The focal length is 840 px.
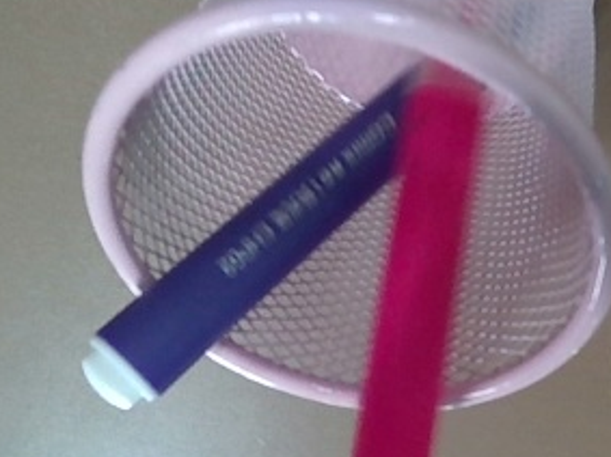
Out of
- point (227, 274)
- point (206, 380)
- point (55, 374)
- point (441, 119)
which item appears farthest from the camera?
point (55, 374)

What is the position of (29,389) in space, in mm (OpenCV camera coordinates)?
(-122, 73, 389)

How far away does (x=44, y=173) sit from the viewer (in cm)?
29.1

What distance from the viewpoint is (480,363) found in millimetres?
153

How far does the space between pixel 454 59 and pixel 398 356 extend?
43 mm

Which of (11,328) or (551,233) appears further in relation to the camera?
(11,328)

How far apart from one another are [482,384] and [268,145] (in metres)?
0.074

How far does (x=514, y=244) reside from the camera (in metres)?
0.154

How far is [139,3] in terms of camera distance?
238 mm

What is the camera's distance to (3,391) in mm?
396

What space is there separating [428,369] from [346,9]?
0.051 meters

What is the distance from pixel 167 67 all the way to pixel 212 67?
0.195ft

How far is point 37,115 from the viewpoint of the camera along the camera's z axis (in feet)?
0.901

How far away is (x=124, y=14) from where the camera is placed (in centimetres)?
24.1

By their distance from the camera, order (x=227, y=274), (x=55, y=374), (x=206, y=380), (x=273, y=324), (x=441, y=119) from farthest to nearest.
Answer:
(x=55, y=374)
(x=206, y=380)
(x=273, y=324)
(x=227, y=274)
(x=441, y=119)

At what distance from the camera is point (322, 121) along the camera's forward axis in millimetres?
209

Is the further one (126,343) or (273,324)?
(273,324)

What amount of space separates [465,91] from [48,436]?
0.345m

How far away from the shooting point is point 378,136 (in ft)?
0.509

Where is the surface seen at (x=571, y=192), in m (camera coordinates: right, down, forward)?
(0.044, -0.006, 0.135)

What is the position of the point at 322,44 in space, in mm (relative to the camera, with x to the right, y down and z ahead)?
(5, -45, 213)

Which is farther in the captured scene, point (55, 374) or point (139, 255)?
point (55, 374)
